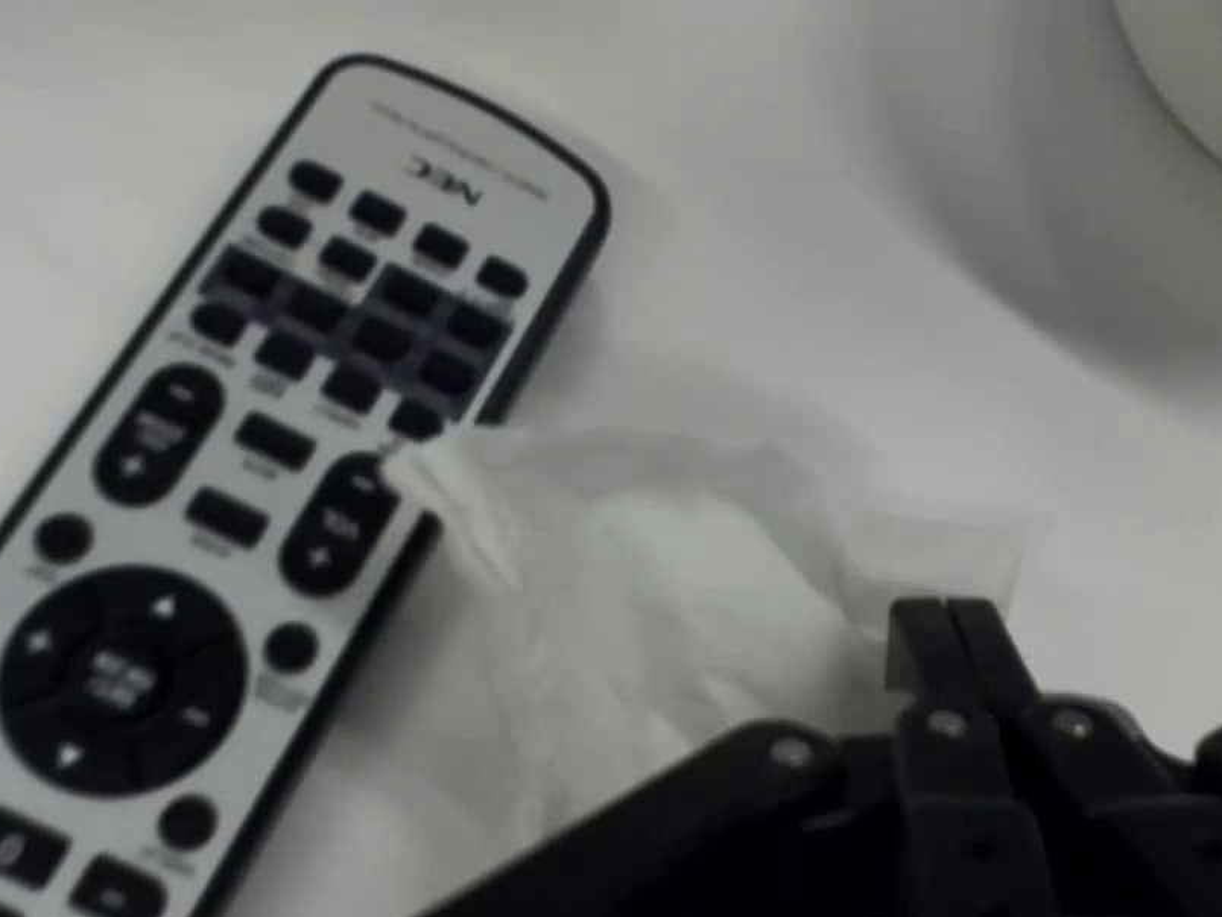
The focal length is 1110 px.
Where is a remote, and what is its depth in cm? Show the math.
Pixel: (3, 864)
Edges: (3, 523), (327, 719)
Span in pixels = √((327 - 3)² + (719 - 523)²) = 379 px
Physical span ≈ 5.0 cm
Distance = focal length · physical span / span in pixels = 1110 · 5.0 / 379 = 14.6 cm
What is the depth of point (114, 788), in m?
0.143
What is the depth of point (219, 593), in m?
0.152
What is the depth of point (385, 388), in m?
0.163
